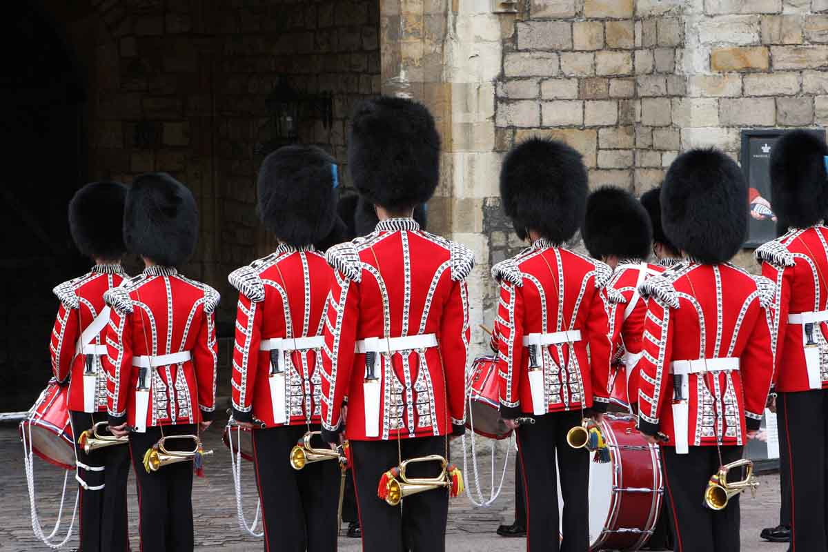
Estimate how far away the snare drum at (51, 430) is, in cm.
1132.8
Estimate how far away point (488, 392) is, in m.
11.27
